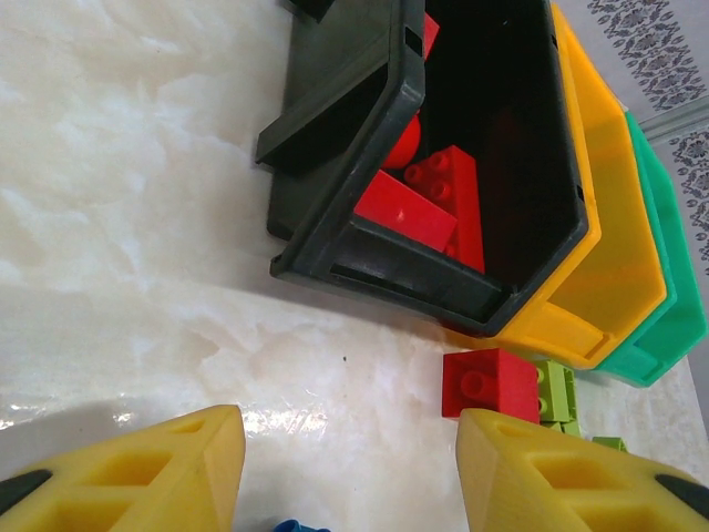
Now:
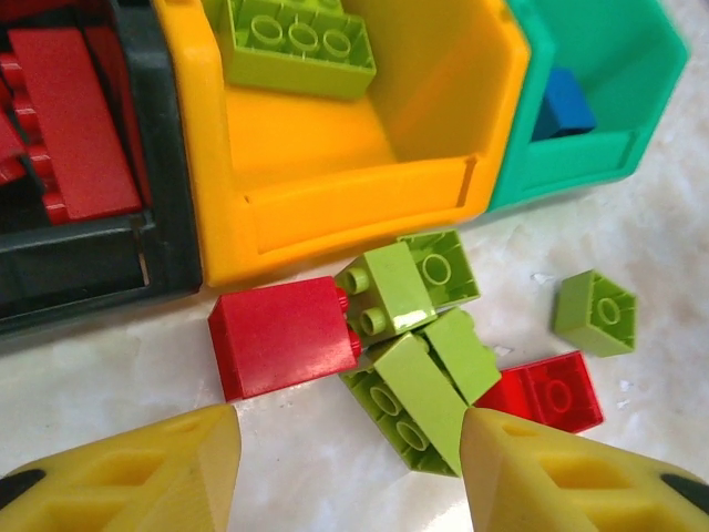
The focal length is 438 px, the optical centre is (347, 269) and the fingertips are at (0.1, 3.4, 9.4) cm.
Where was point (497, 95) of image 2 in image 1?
[640, 310]
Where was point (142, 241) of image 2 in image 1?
[507, 301]
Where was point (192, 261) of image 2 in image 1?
[504, 322]
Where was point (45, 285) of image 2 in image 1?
[451, 298]
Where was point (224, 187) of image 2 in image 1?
[546, 297]
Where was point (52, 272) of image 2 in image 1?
[462, 294]
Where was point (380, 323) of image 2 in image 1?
[544, 408]
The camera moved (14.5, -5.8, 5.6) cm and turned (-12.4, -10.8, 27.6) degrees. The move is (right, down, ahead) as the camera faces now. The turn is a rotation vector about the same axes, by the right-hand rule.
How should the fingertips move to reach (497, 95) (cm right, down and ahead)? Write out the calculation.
In image 1: (640, 310)
Lens distortion: small
With the camera's turn undone = (640, 310) rotated by (12.4, 10.8, -27.6) degrees = (749, 23)
Disparity in x = 749 - 497 = 252 px
Pixels from centre = 749 - 347 = 402 px
Depth = (focal length * move right - pixels from centre * move ahead) / disparity = (438 * 14.5 - 402 * 5.6) / 252 = (6351 - 2251.2) / 252 = 4099.8 / 252 = 16.3 cm
Right of the camera = (x - centre x) * depth / focal length = (497 - 347) * 16.3 / 438 = 5.6 cm
Down from the camera = (y - centre y) * depth / focal length = (95 - 269) * 16.3 / 438 = -6.5 cm
Offset = (right, down, depth) - fingertips = (5.6, -6.5, 16.3) - (0.1, 3.4, 9.4) = (5.5, -9.9, 6.9) cm
Is that point where the fingertips would close? no
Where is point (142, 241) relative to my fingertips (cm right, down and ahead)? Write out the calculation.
In image 1: (507, 301)
Lens distortion: small
With the camera's turn undone = (507, 301) rotated by (12.4, 10.8, -27.6) degrees = (584, 98)
Disparity in x = 584 - 142 = 442 px
Pixels from centre = 584 - 347 = 237 px
Depth = (focal length * move right - pixels from centre * move ahead) / disparity = (438 * 14.5 - 237 * 5.6) / 442 = (6351 - 1327.2) / 442 = 5023.8 / 442 = 11.4 cm
Right of the camera = (x - centre x) * depth / focal length = (142 - 347) * 11.4 / 438 = -5.3 cm
Down from the camera = (y - centre y) * depth / focal length = (241 - 269) * 11.4 / 438 = -0.7 cm
Offset = (right, down, depth) - fingertips = (-5.3, -0.7, 11.4) - (0.1, 3.4, 9.4) = (-5.4, -4.1, 2.0) cm
Is that point where the fingertips would close? no
